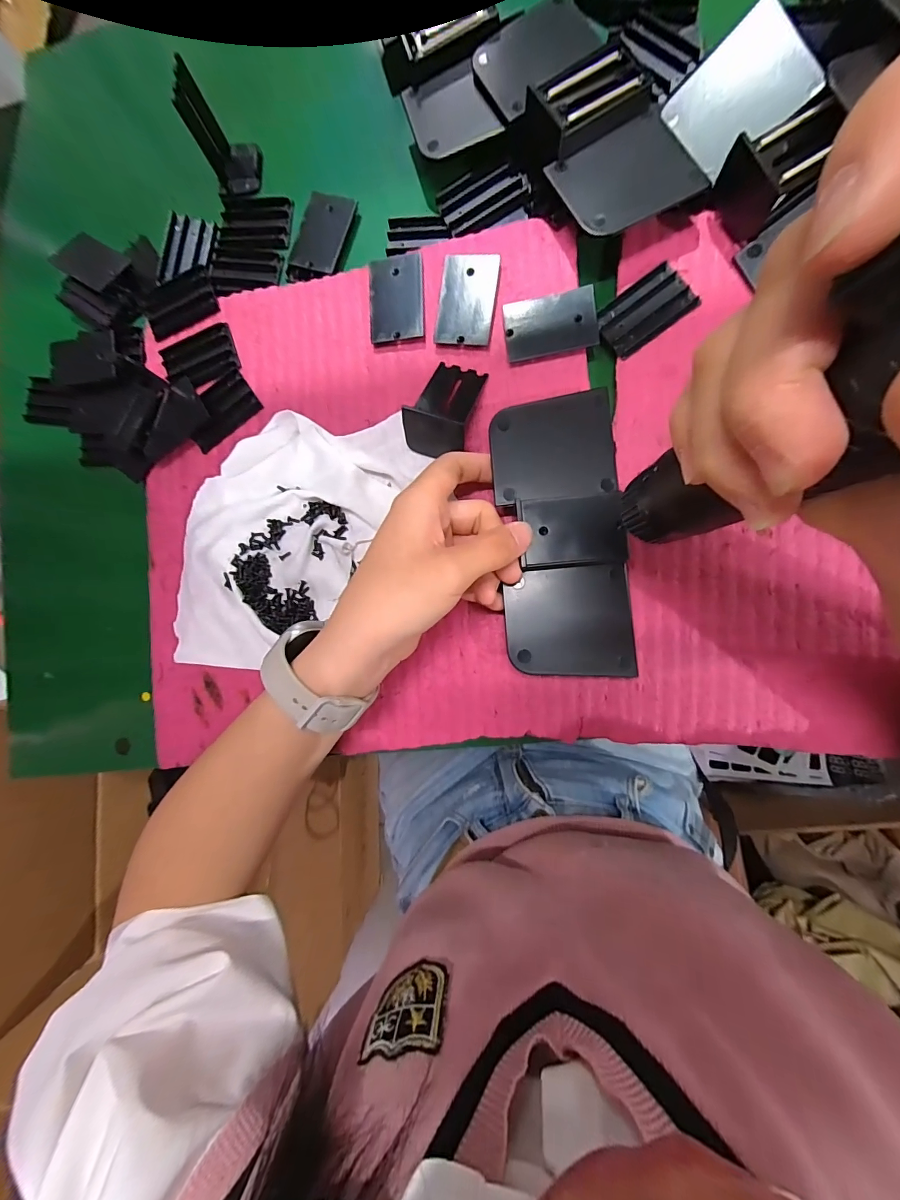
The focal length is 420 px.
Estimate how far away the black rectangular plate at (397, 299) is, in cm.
27.7
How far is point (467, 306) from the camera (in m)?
0.27
